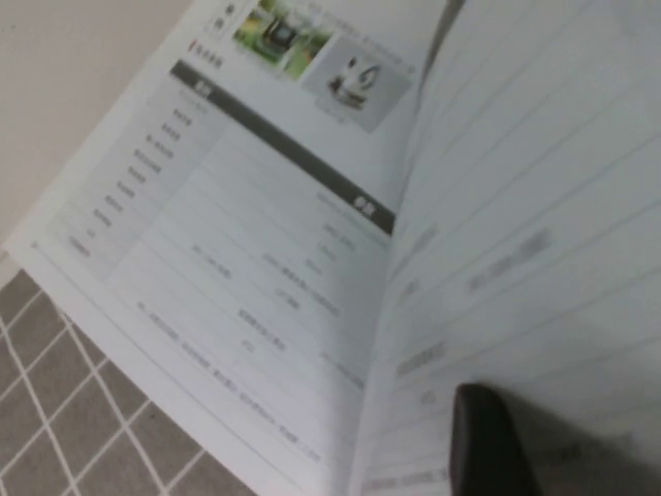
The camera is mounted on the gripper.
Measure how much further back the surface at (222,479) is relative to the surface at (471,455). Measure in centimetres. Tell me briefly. Depth-wise, the surface at (222,479) exceeds the surface at (471,455) by 18.7 cm.
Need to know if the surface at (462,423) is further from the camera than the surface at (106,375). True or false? False.
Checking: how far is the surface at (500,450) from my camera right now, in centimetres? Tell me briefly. The z-distance from the camera to the surface at (500,450) is 9.0 cm.
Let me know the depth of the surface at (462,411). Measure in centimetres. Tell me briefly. The distance between the lens and the surface at (462,411) is 10.4 cm.
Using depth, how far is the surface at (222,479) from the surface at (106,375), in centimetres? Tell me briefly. The surface at (222,479) and the surface at (106,375) are 10.8 cm apart.
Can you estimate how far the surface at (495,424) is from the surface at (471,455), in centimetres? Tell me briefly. A string stretched from the surface at (471,455) to the surface at (495,424) would measure 1.1 cm.
